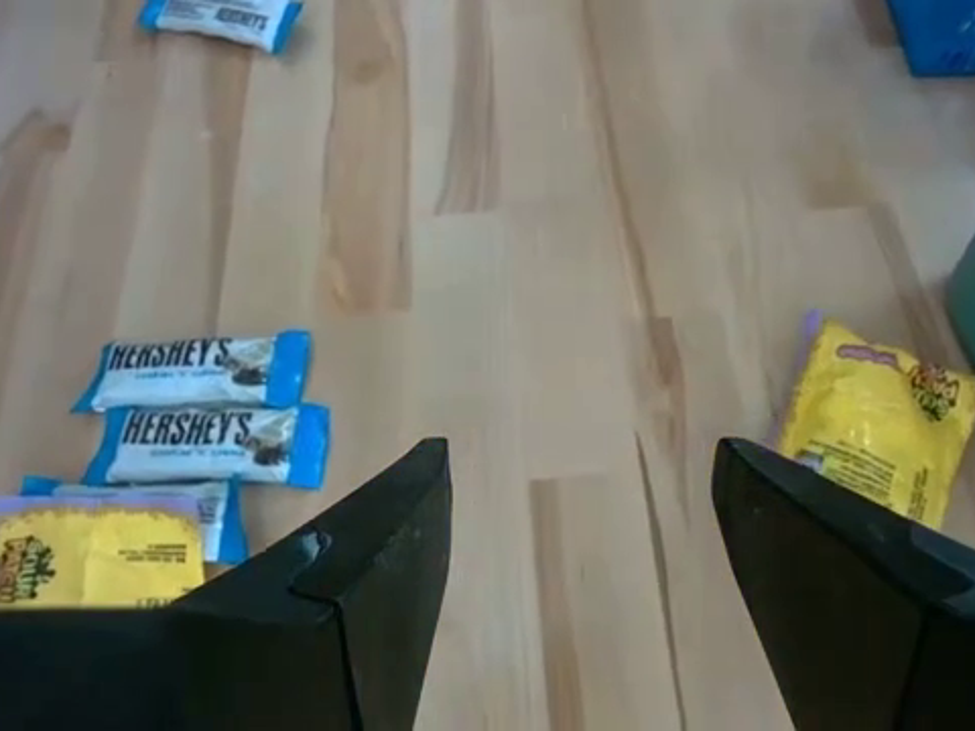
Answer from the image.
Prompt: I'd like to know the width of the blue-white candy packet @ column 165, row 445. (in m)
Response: Close to 0.028 m.

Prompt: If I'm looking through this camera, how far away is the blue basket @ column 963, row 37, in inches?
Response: Maybe 11.8 in.

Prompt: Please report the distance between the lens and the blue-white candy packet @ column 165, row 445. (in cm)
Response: I'd estimate 25.6 cm.

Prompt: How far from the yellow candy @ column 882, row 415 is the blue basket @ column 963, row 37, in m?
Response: Looks like 0.191 m.

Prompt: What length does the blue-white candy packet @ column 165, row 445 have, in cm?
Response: Roughly 9.0 cm at its longest.

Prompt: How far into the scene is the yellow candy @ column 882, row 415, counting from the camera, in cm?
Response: Roughly 23.9 cm.

